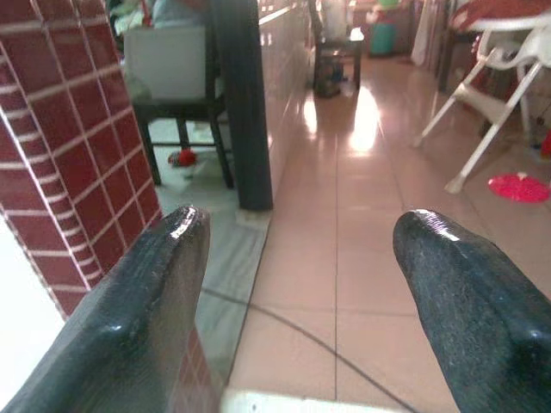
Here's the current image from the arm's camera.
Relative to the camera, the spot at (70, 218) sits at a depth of 0.338 m.
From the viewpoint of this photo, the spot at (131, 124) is 0.433 m away.
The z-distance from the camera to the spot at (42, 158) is 0.304 m.
